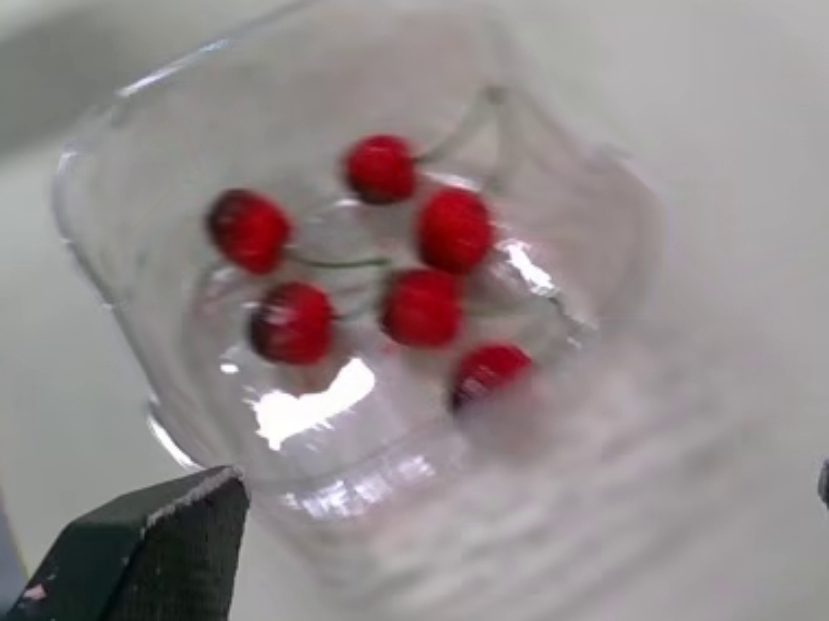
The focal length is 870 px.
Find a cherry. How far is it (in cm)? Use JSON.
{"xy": [289, 331], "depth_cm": 28.8}
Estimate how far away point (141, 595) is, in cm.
6.9
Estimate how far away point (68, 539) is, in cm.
7.3
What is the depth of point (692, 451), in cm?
27.7
